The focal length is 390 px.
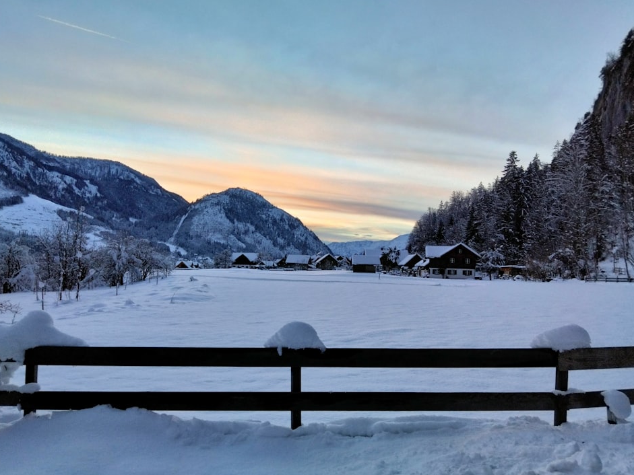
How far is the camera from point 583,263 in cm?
4454

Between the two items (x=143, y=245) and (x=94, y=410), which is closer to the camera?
(x=94, y=410)

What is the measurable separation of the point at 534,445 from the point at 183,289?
29.4m

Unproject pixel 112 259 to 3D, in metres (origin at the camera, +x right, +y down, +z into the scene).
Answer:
(-22.90, 2.46, 43.89)

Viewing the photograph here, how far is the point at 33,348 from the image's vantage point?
12.9ft

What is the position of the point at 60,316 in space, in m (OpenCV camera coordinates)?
(-11.81, 3.65, 18.02)

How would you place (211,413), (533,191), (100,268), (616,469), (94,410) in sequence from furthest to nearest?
(533,191), (100,268), (211,413), (94,410), (616,469)

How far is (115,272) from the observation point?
4477cm

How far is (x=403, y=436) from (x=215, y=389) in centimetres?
432

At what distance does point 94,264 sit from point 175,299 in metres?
27.1

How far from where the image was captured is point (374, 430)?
4105 mm

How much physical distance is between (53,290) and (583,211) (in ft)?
198

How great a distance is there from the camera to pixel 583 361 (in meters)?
4.12

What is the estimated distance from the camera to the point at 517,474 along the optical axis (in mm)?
3233

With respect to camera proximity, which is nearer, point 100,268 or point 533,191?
point 100,268

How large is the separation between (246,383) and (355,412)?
2543mm

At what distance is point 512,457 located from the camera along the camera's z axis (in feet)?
11.5

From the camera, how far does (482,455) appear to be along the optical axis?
11.7 ft

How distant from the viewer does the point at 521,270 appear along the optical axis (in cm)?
6249

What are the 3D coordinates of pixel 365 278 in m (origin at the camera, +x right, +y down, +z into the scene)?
(7.69, 6.59, 62.22)

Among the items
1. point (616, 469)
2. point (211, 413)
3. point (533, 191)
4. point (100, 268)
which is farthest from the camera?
point (533, 191)

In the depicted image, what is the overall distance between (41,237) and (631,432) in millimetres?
57584

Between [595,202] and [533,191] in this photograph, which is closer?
[595,202]
